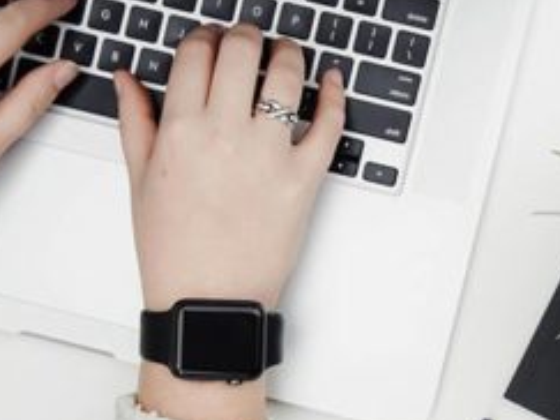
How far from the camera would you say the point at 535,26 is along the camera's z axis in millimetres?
709

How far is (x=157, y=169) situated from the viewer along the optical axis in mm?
691

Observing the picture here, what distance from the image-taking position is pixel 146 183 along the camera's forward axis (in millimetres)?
696

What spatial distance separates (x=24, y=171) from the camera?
2.42 ft

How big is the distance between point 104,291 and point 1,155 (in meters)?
0.10

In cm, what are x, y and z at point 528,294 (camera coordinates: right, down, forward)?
(15, 5, 71)

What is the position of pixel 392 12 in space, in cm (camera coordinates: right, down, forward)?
(6, -11, 70)

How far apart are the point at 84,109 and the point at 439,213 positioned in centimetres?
21

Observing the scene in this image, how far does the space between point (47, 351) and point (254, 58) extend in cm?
22

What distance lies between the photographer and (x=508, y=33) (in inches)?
27.2

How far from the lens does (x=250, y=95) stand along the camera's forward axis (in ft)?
2.24

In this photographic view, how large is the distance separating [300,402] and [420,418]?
0.23 ft

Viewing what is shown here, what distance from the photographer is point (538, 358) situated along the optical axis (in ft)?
2.28

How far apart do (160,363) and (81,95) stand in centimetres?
16

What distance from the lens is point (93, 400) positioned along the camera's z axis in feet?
2.46

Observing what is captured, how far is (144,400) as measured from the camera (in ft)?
2.31

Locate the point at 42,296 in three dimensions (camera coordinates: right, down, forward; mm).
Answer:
(-136, 51, 733)

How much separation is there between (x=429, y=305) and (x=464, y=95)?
123mm
